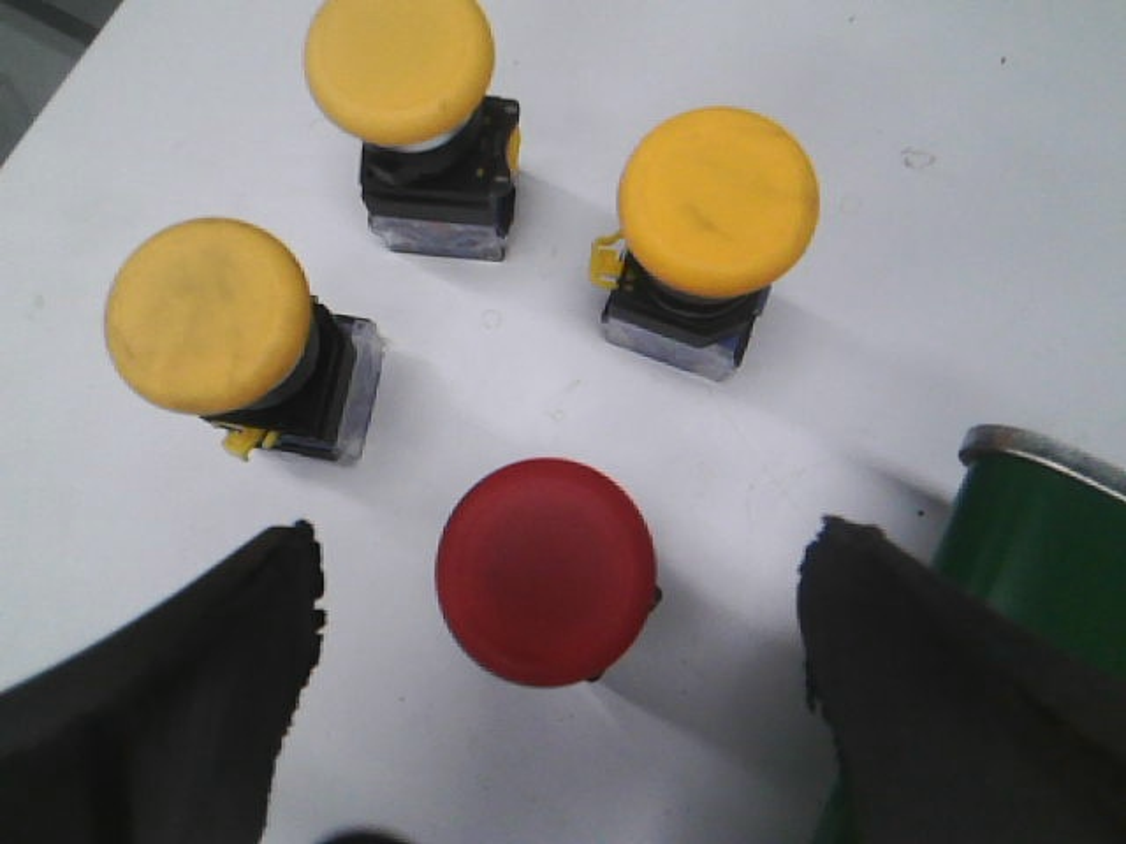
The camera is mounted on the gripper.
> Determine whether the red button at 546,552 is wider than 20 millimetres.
Yes.
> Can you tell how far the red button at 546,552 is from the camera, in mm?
Depth: 148 millimetres.
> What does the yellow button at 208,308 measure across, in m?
0.037 metres, roughly.
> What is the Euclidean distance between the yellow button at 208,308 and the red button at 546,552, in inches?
That's roughly 3.1 inches.
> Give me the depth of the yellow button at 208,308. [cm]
Estimated at 16.2 centimetres.
